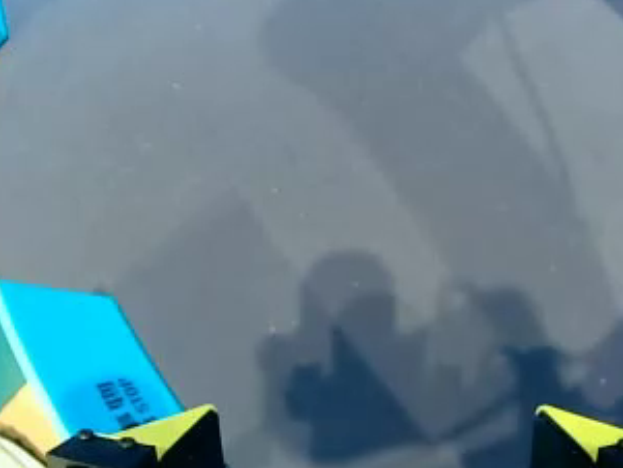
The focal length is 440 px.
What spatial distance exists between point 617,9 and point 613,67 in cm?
9.2

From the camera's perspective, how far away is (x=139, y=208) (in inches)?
14.37

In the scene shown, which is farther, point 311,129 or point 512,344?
point 311,129

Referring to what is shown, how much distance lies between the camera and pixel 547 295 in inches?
12.15

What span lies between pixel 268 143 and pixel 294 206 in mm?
60

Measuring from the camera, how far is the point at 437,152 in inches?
13.47

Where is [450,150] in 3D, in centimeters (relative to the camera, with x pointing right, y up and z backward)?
(11.2, 7.0, -34.1)

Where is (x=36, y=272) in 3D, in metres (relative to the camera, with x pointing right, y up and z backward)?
(-0.274, -0.034, -0.369)

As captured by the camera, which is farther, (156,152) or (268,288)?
(156,152)

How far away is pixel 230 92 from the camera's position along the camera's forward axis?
376mm

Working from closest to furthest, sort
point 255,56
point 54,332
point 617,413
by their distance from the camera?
point 54,332 → point 617,413 → point 255,56

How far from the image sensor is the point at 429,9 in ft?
1.22

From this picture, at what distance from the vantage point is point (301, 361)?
32.4 centimetres

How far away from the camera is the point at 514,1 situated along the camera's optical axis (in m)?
0.36

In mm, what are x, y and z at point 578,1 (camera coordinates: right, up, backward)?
(274, 257, -356)

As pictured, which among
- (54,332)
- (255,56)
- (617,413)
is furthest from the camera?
(255,56)

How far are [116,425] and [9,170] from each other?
0.33 metres

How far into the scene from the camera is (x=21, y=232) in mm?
380

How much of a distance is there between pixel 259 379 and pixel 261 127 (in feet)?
0.68

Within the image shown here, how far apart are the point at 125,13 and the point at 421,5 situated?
320mm

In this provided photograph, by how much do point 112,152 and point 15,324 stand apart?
211 mm

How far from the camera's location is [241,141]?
0.36 metres

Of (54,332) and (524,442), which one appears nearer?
(54,332)
